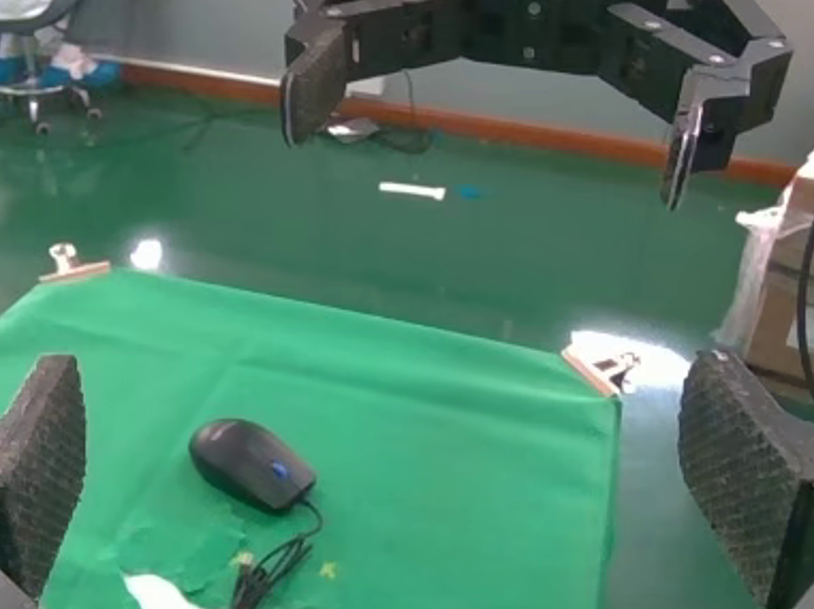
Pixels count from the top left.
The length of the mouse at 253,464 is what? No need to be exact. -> I'd say 10 centimetres.
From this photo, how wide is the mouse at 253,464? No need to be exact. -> I'd say 6 centimetres.
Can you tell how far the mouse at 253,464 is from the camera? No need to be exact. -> Its depth is about 70 centimetres.
